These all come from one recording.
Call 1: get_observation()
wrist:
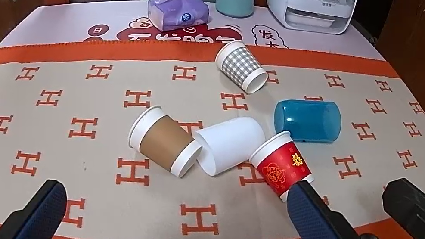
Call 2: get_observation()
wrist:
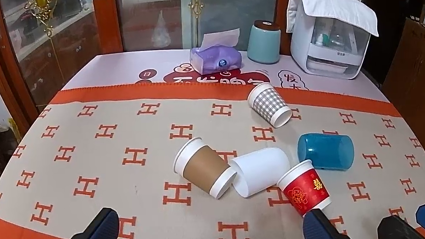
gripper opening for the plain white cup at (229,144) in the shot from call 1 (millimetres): 62
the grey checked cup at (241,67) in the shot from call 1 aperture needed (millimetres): 62
